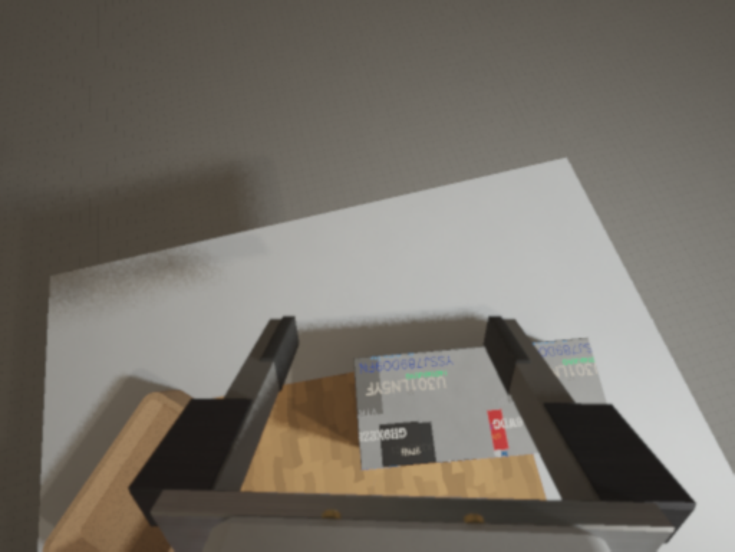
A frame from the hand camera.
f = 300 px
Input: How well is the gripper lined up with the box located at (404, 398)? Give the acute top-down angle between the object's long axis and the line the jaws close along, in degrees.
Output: About 5°.
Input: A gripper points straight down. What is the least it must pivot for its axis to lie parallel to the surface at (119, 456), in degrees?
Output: About 3°.
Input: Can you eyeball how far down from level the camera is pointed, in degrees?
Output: About 74°.
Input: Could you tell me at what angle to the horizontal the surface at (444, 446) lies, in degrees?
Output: About 0°.
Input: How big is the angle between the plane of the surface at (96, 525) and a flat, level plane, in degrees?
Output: About 0°.
